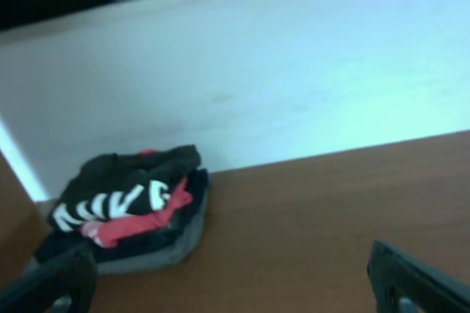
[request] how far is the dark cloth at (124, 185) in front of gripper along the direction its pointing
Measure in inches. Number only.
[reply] 12.7
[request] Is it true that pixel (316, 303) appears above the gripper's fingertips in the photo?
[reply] no
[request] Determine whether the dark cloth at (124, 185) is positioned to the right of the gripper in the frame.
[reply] no
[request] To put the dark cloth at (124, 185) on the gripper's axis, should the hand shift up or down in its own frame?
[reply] down
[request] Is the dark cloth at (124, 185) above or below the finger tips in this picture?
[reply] above
